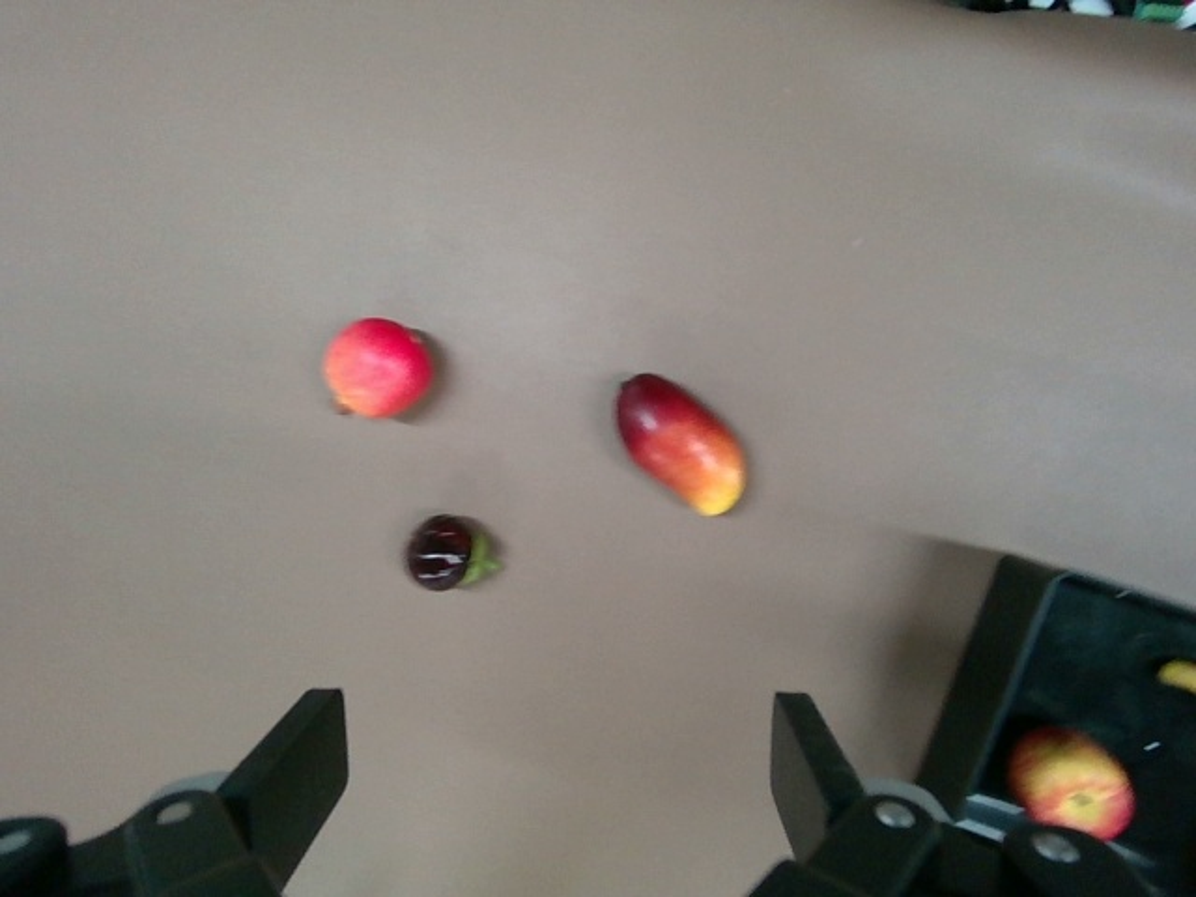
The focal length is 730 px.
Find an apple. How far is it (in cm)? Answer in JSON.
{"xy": [1069, 783], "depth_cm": 50.0}
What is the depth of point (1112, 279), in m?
0.528
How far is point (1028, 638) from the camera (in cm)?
48.4
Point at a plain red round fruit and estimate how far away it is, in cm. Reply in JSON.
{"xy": [376, 363], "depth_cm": 55.2}
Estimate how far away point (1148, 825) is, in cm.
55.9
